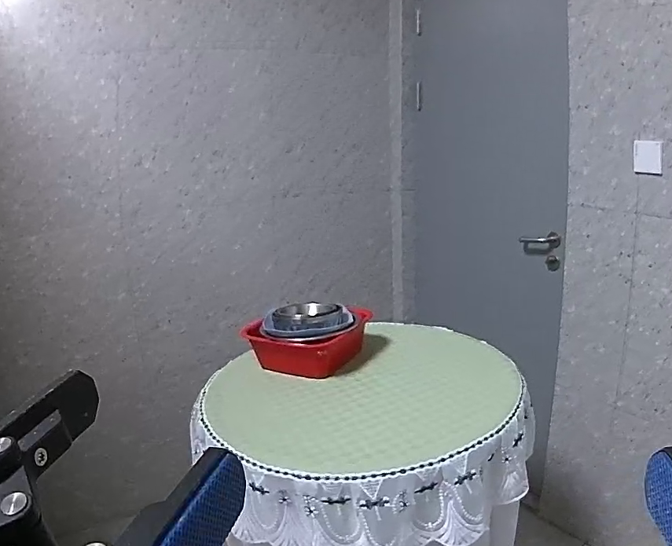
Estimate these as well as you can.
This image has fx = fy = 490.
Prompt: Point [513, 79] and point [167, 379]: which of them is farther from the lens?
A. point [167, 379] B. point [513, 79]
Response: A

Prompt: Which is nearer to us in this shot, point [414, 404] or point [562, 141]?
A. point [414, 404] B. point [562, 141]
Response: A

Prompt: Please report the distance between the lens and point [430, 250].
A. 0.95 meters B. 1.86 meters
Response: B

